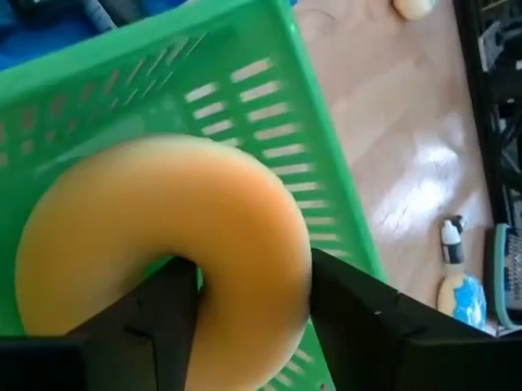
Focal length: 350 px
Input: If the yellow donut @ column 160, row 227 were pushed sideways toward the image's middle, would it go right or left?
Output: right
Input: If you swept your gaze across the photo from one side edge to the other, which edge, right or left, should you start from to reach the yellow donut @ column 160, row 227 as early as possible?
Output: left
